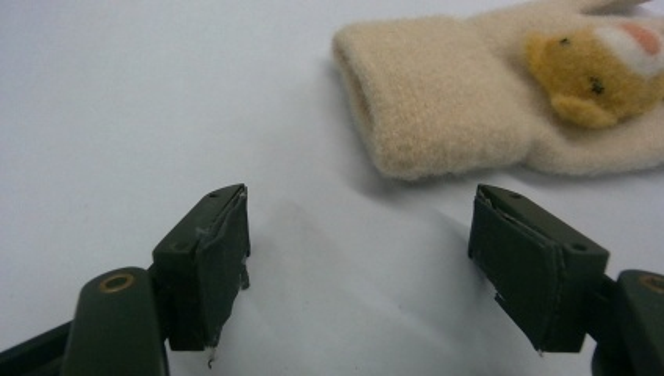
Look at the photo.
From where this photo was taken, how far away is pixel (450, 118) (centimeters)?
10.6
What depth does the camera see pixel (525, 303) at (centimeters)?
7.0
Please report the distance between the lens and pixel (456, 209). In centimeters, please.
11.5
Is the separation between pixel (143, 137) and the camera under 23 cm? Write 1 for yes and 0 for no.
1
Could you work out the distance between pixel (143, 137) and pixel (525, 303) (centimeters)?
13.3
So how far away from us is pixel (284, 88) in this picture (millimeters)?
143
